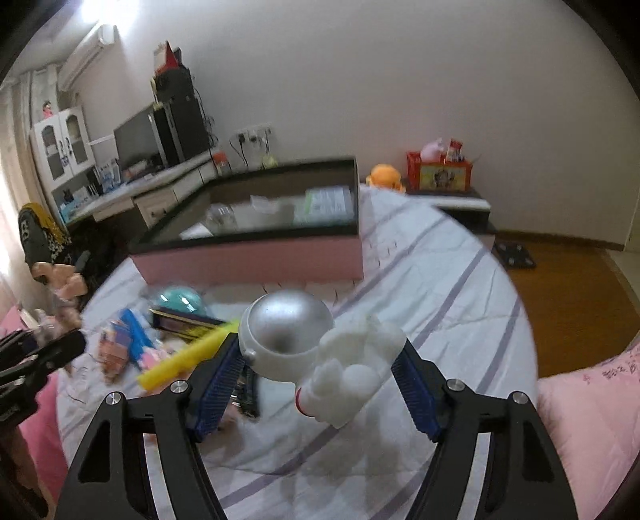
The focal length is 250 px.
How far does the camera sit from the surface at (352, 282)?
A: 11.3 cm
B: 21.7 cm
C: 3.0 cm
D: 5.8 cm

B

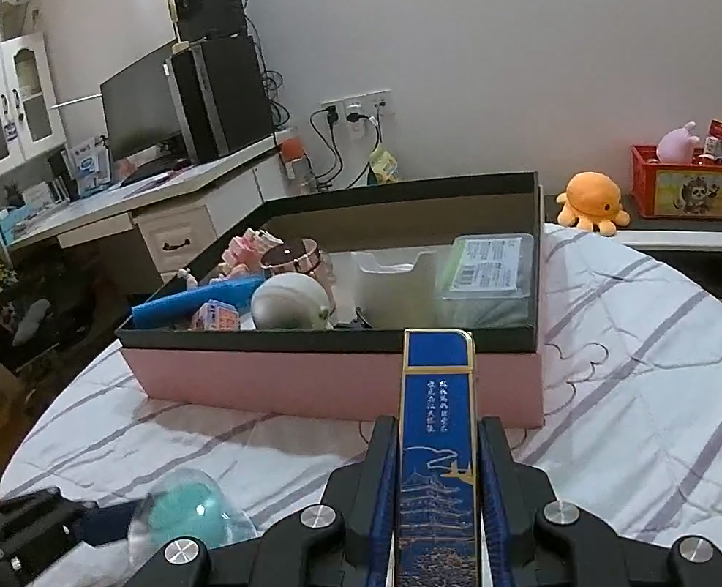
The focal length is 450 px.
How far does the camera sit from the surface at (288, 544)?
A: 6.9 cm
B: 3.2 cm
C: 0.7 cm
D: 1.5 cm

A

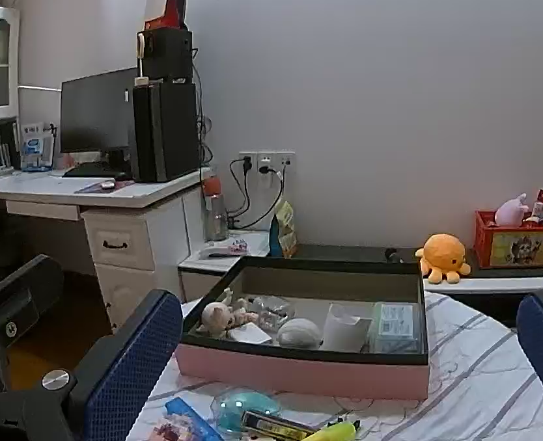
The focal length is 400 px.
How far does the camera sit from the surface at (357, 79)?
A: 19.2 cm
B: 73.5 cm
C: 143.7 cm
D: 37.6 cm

C

